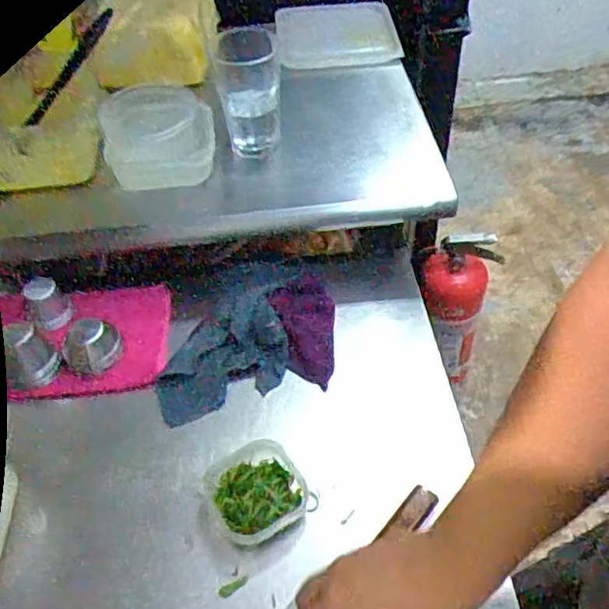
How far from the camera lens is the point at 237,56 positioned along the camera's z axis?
0.835m

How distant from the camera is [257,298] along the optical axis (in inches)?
27.50

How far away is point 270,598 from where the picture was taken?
52.5cm

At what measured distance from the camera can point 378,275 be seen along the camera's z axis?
2.603ft

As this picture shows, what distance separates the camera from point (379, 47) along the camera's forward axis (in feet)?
2.915

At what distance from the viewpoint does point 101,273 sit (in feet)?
2.301

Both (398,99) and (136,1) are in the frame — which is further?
(398,99)

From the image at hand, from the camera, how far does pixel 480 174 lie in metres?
1.969

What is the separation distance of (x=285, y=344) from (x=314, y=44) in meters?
0.470

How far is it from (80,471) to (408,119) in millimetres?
588

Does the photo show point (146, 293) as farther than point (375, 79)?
No

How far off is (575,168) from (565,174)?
0.057 meters

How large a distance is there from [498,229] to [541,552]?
1.575 meters

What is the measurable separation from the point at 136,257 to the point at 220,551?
336mm

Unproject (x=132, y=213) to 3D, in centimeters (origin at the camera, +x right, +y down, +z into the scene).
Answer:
(-19.6, -10.3, 68.9)

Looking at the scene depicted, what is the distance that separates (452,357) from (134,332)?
0.897 meters

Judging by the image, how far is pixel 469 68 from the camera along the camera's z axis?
6.699 feet

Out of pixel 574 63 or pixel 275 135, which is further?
pixel 574 63

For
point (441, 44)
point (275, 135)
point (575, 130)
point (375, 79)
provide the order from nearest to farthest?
point (275, 135)
point (375, 79)
point (441, 44)
point (575, 130)

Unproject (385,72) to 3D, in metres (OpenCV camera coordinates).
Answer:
(0.115, -0.330, 0.862)

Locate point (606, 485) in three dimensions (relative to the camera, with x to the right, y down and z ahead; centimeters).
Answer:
(17.4, 10.4, 35.0)

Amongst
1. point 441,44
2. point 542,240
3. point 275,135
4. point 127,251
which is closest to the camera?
point 127,251

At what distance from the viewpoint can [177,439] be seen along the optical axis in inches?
24.62
